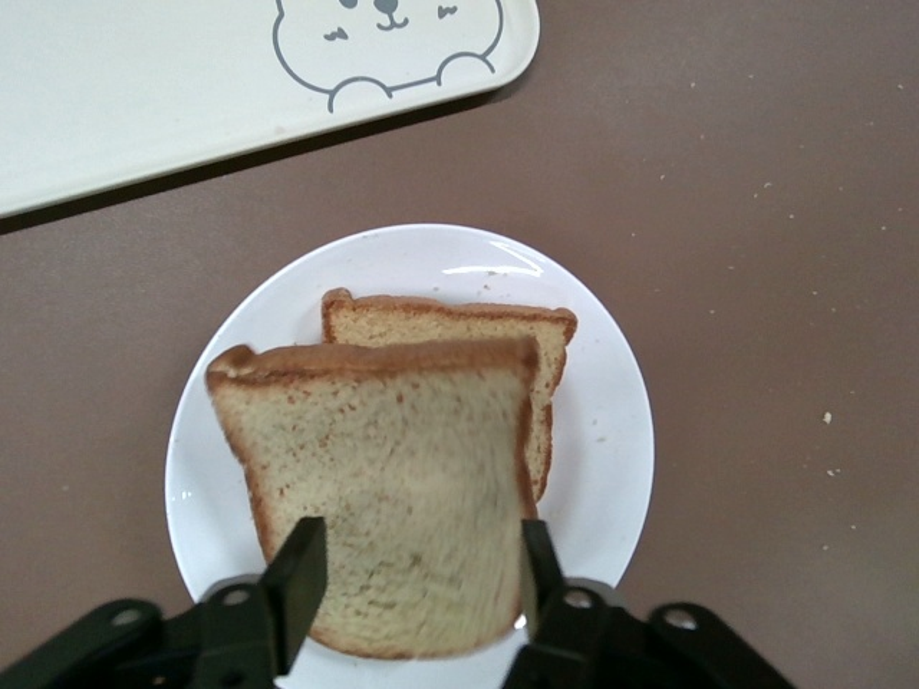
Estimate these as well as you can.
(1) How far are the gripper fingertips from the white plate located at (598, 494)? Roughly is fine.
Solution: around 15 cm
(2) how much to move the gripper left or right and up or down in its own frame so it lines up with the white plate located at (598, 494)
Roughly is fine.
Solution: right: 8 cm, then down: 3 cm
